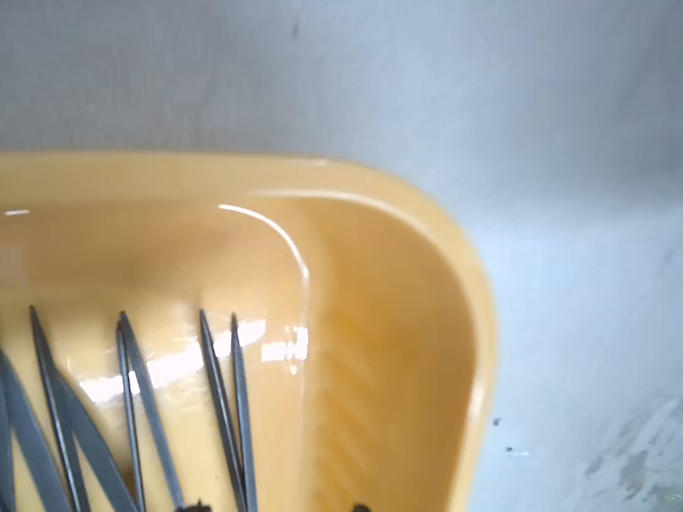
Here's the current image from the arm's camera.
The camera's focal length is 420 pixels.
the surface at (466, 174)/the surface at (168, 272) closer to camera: The surface at (168, 272)
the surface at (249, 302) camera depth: 5.3 inches
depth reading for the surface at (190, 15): 4.2 inches
